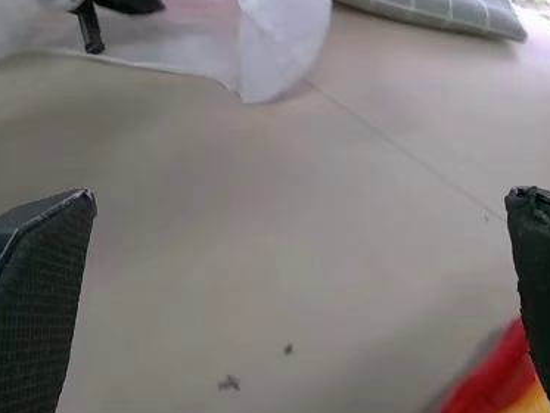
Pixel 316,162 — depth?
(a) 32.3 cm
(b) 7.7 cm
(c) 15.8 cm
=> (a) 32.3 cm
pixel 435,401 further from lens than pixel 210,92
(a) Yes
(b) No
=> (b) No
In this picture, how far from the camera is pixel 182,114?
(a) 125.3 cm
(b) 33.3 cm
(c) 64.6 cm
(d) 243.1 cm
=> (b) 33.3 cm
I'd like to know the distance between pixel 182,114 and pixel 210,92.
(a) 4.6 cm
(b) 3.2 cm
=> (b) 3.2 cm
What's the range from the camera to pixel 484,27?
(a) 123.4 cm
(b) 84.1 cm
(c) 181.1 cm
(d) 57.4 cm
=> (d) 57.4 cm
From this vantage point, how far off is pixel 434,182?
(a) 21.8 cm
(b) 49.3 cm
(c) 32.8 cm
=> (c) 32.8 cm
Find the distance between pixel 218,382 and the camera.
(a) 20.2 cm
(b) 11.4 cm
(c) 6.4 cm
=> (a) 20.2 cm
